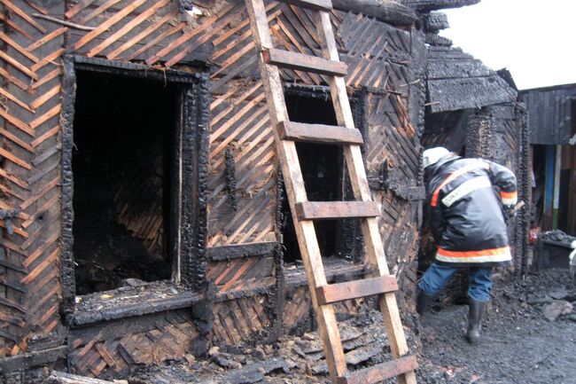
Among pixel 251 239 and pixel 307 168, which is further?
pixel 307 168

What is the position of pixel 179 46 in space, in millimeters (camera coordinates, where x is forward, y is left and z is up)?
(4203, 872, 1167)

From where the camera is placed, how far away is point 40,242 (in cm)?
359

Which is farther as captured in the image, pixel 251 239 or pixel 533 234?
pixel 533 234

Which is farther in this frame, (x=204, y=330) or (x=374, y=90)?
(x=374, y=90)

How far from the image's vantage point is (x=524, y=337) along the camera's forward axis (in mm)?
6469

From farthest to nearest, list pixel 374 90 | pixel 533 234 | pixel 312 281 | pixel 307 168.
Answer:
pixel 533 234 > pixel 307 168 > pixel 374 90 > pixel 312 281

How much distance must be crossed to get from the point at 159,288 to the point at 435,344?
3.33 meters

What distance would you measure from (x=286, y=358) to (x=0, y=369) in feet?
7.30

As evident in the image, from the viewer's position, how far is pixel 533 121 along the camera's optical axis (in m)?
12.3

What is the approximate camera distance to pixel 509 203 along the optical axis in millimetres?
6039

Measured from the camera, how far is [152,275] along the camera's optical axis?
20.9 feet

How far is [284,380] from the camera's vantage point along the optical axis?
4.24 metres

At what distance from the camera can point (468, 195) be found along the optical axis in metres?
5.74

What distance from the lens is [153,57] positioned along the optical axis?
4.05m

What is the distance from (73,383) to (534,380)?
4.20 meters

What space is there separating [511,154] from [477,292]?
11.4 feet

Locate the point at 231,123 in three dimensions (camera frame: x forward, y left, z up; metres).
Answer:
(4.55, 0.49, 0.59)

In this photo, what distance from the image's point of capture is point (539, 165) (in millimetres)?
13859

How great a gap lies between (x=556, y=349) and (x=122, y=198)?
6.06 m

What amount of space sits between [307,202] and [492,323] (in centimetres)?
471

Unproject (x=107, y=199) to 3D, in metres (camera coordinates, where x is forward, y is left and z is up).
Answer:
(7.75, 2.67, -0.10)

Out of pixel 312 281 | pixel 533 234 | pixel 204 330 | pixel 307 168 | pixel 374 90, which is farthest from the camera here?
pixel 533 234
